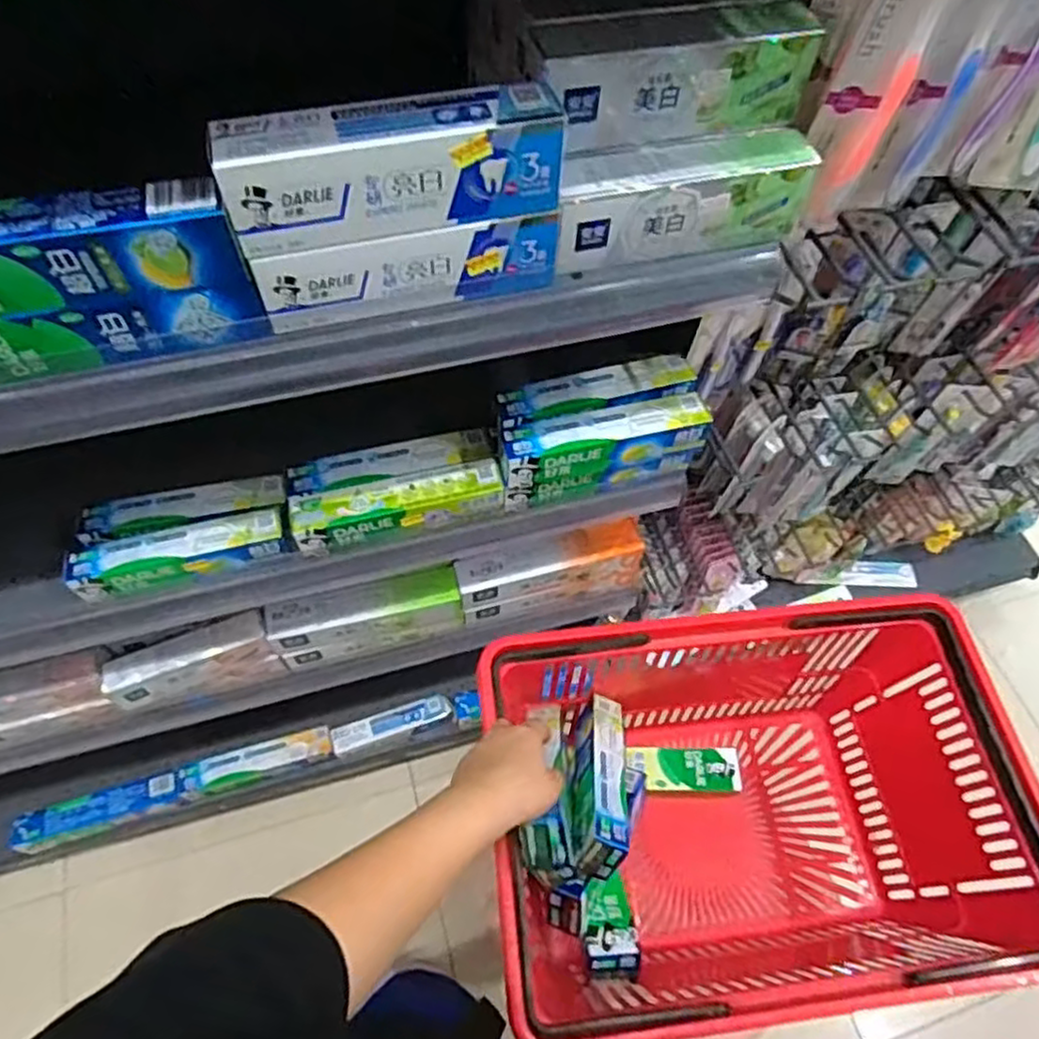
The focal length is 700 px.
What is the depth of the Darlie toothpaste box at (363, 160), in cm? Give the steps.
Edges: (218, 192), (564, 142)
Actual size ≈ 19.5 cm
Size in pixels = √((564 - 218)² + (192 - 142)²) = 350 px
Depth = focal length · actual size / size in pixels = 700 · 19.5 / 350 = 39.0 cm
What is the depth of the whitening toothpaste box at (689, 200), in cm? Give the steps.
Edges: (559, 218), (816, 176)
Actual size ≈ 17.4 cm
Size in pixels = √((816 - 559)² + (218 - 176)²) = 260 px
Depth = focal length · actual size / size in pixels = 700 · 17.4 / 260 = 46.8 cm
